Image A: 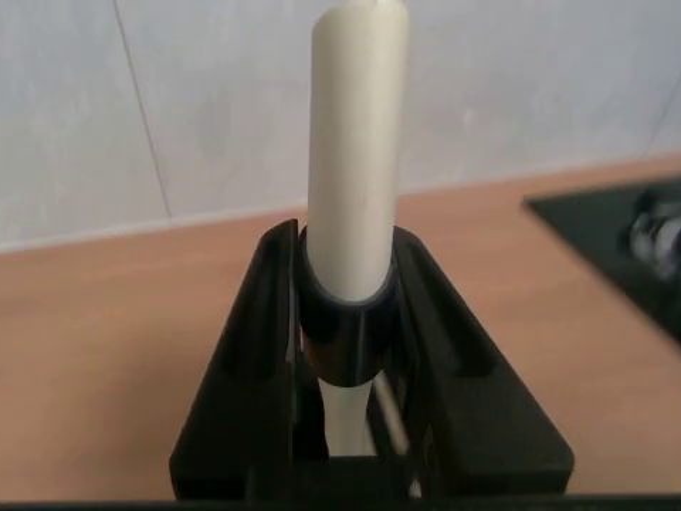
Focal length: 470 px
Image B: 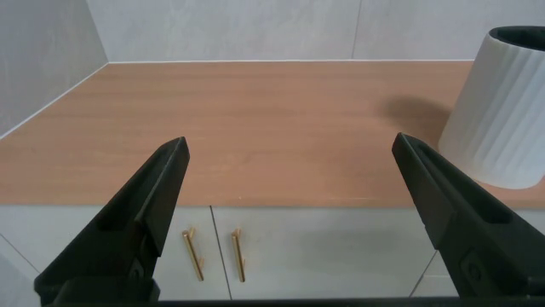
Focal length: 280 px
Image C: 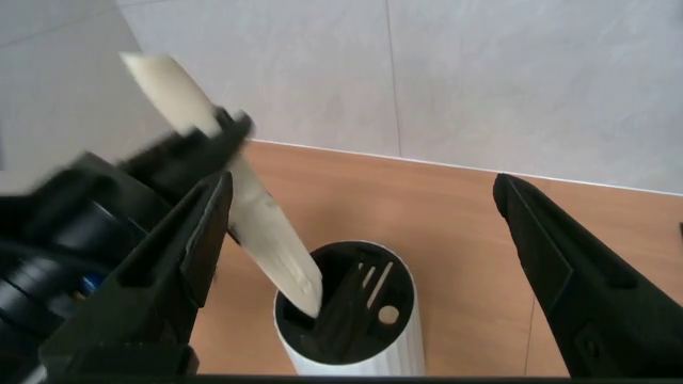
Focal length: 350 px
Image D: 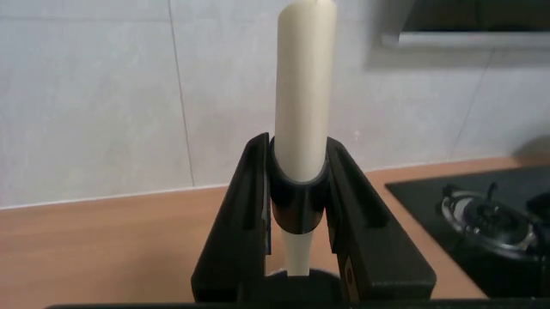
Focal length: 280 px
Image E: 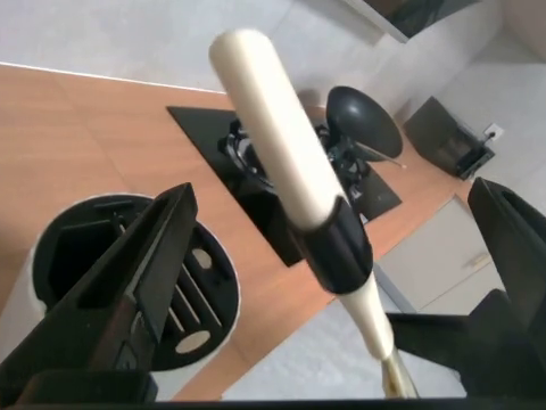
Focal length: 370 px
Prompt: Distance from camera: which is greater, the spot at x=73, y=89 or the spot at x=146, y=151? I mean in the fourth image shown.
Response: Of the pair the spot at x=73, y=89 and the spot at x=146, y=151, the one farther out is the spot at x=146, y=151.

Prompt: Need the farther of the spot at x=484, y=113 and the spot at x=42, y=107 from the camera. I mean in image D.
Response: Checking the spot at x=484, y=113 against the spot at x=42, y=107, the farther from the camera turns out to be the spot at x=484, y=113.

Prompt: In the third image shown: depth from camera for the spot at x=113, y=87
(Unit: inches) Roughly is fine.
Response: Along the camera's viewing axis, the spot at x=113, y=87 is 39 inches out.

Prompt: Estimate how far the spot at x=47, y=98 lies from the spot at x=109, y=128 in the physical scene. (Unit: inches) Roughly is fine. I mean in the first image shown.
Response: The distance of the spot at x=109, y=128 from the spot at x=47, y=98 is about 3 inches.

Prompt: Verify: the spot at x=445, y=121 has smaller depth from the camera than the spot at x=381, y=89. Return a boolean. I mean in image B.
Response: true

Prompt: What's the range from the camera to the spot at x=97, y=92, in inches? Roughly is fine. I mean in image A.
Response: The camera sees the spot at x=97, y=92 at a depth of 21 inches.

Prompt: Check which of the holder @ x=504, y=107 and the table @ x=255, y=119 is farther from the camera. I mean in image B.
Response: As for the holder @ x=504, y=107 and the table @ x=255, y=119, the farther away is the table.

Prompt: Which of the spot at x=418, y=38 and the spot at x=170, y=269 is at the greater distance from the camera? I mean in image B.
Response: Of the spot at x=418, y=38 and the spot at x=170, y=269, the one sitting further away is the spot at x=418, y=38.

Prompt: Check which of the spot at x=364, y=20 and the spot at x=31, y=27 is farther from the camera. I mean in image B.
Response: Seen from the camera, of the spot at x=364, y=20 and the spot at x=31, y=27 the further one is the spot at x=364, y=20.

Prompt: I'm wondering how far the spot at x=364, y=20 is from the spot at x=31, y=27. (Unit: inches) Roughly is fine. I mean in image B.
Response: The 3D distance between the spot at x=31, y=27 and the spot at x=364, y=20 comes to 33 inches.

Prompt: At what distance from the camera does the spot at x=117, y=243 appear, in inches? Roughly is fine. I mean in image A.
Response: The spot at x=117, y=243 sits 23 inches from the camera.

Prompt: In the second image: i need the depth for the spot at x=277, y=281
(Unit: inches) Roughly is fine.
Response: The distance from the camera to the spot at x=277, y=281 comes out to 23 inches.

